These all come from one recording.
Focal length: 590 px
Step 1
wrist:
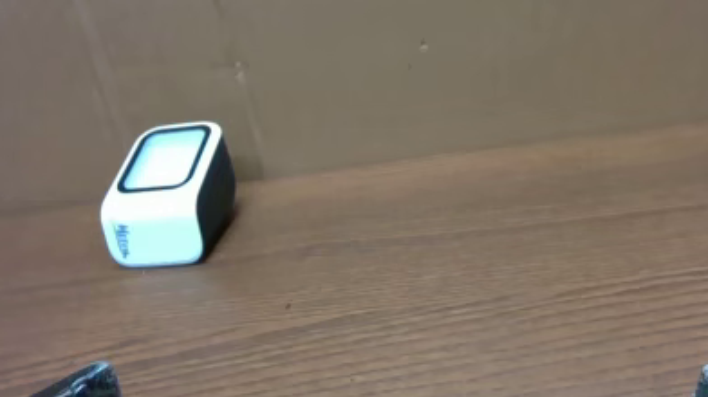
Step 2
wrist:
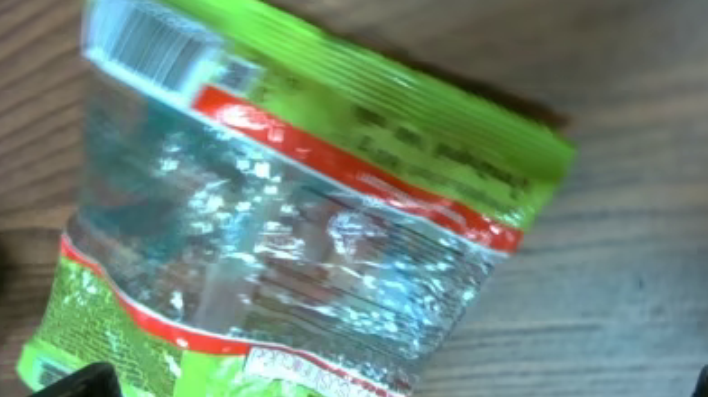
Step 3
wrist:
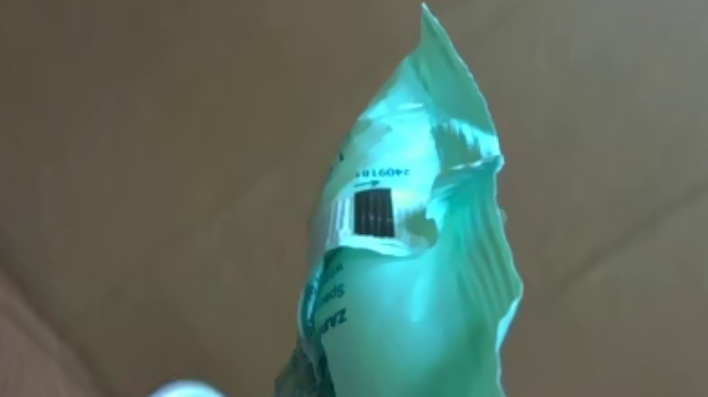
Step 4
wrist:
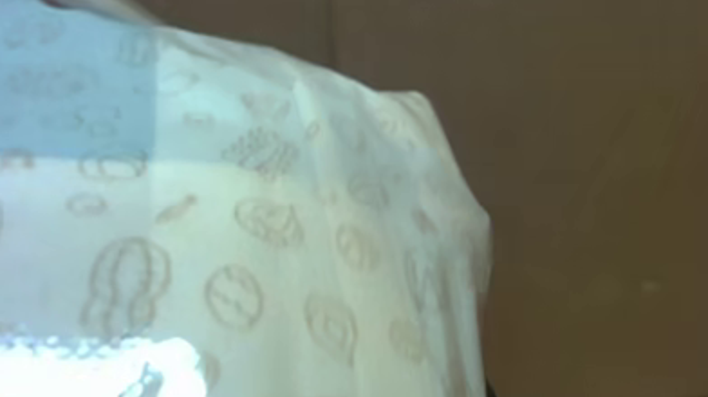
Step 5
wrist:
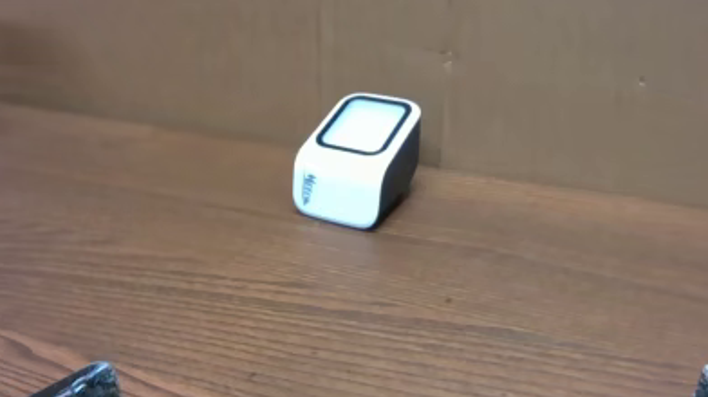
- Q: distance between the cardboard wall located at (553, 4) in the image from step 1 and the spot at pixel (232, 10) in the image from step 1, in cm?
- Approximately 32.2 cm
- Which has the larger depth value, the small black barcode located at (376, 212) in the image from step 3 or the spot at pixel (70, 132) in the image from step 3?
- The spot at pixel (70, 132) in the image from step 3
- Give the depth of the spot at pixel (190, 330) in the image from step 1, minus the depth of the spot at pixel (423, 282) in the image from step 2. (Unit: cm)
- 27.2 cm
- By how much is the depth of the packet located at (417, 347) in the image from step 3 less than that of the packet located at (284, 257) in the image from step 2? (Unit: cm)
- 9.7 cm
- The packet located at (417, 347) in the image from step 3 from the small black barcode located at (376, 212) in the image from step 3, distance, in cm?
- Approximately 2.1 cm
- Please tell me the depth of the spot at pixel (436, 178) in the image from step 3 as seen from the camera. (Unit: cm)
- Approximately 8.8 cm
